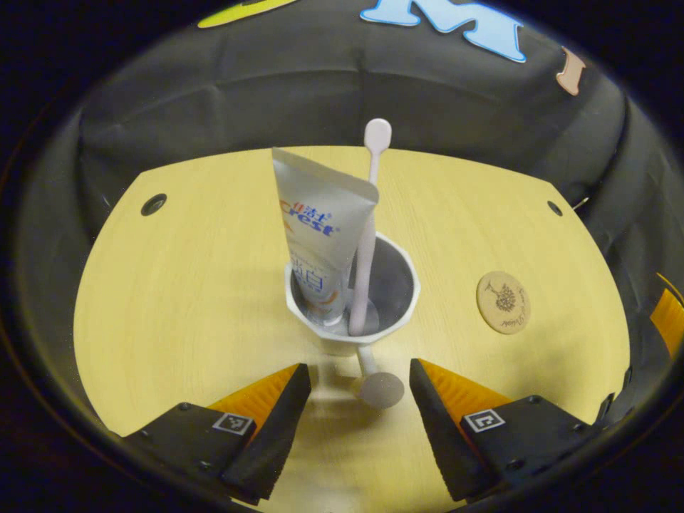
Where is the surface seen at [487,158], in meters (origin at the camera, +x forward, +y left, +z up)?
(0.473, -0.389, 0.309)

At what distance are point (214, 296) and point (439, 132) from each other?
0.564m

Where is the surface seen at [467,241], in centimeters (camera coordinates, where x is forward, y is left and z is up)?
(29.4, -18.0, 2.5)

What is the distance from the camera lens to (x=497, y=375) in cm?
18.4

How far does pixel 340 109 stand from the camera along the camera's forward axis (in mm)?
381

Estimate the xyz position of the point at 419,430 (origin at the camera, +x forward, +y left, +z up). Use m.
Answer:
(0.150, -0.072, -0.193)

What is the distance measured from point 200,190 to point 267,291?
0.253 m

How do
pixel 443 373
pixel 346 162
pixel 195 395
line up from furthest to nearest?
pixel 346 162 > pixel 195 395 > pixel 443 373

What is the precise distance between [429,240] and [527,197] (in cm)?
36.6

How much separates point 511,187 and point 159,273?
0.697 m

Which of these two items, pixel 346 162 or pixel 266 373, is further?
pixel 346 162

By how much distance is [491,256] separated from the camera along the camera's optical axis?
282 mm

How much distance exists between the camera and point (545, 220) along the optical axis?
0.351 meters

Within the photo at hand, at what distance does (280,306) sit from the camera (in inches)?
8.84

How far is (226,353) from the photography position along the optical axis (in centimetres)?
18.9

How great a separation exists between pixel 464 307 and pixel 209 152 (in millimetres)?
634

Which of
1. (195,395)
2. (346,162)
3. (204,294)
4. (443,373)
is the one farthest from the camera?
(346,162)

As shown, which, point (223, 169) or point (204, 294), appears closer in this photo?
point (204, 294)

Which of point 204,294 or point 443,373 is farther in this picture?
point 204,294

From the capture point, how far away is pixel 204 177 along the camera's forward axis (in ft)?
1.133

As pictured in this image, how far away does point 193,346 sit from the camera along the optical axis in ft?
0.613

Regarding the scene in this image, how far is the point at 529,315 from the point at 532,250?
14.7cm

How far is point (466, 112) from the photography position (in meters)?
0.357
